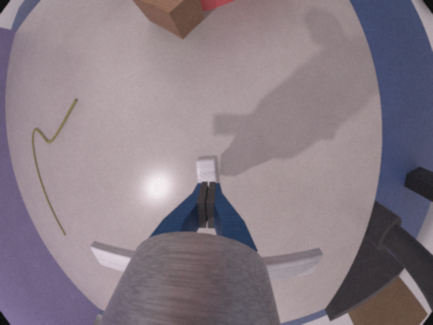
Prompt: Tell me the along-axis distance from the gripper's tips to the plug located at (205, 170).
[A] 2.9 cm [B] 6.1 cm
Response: A

